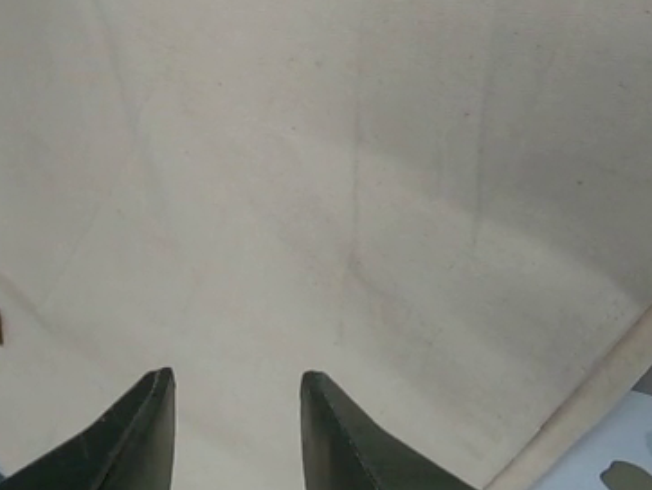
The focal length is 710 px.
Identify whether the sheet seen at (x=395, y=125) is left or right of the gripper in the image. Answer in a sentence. The lateral correction needed for the sheet seen at (x=395, y=125) is to the right.
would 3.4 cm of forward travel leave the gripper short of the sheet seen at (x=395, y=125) yep
